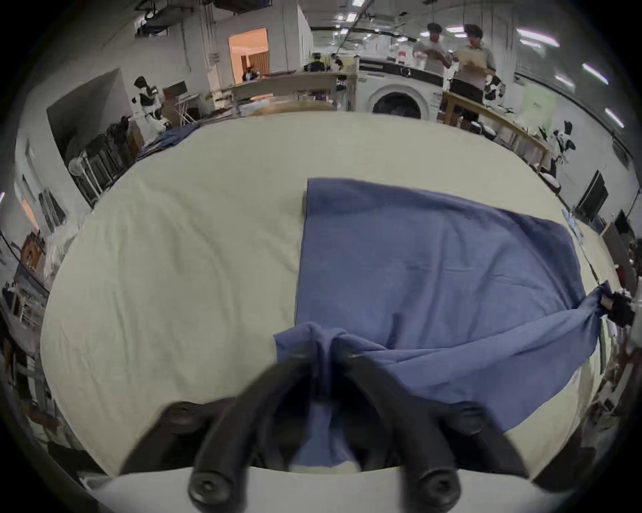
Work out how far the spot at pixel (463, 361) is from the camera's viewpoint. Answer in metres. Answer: 0.128m
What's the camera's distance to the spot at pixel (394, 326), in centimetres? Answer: 15.8cm
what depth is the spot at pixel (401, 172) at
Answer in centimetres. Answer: 31.9cm
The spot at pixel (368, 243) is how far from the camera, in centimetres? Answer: 20.5cm
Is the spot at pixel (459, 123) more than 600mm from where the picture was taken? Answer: Yes
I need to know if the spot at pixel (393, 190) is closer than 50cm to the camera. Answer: Yes
